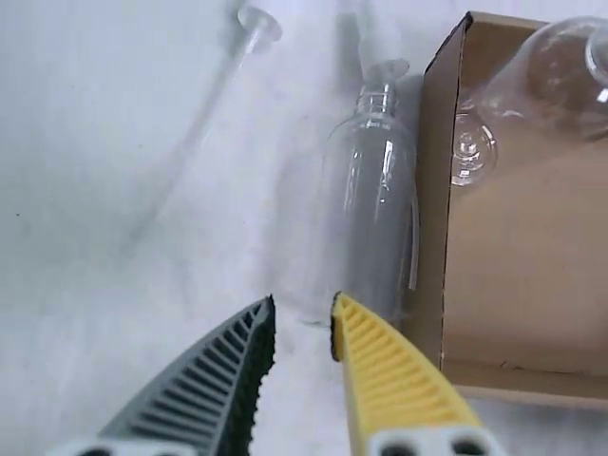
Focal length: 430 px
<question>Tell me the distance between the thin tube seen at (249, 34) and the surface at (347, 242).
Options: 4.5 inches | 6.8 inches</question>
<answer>4.5 inches</answer>
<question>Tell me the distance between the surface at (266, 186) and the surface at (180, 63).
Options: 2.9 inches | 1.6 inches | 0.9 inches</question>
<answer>2.9 inches</answer>
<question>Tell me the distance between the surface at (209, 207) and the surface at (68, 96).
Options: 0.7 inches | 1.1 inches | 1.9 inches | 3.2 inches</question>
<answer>3.2 inches</answer>
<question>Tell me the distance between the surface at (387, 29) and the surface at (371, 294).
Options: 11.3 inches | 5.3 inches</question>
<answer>5.3 inches</answer>
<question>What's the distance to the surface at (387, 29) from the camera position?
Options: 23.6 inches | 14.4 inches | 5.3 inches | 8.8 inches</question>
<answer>8.8 inches</answer>
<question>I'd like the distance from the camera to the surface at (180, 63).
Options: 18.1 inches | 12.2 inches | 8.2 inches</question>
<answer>8.2 inches</answer>
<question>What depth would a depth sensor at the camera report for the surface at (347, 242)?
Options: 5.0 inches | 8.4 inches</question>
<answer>8.4 inches</answer>
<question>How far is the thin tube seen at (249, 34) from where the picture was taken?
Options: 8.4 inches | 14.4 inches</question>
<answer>8.4 inches</answer>
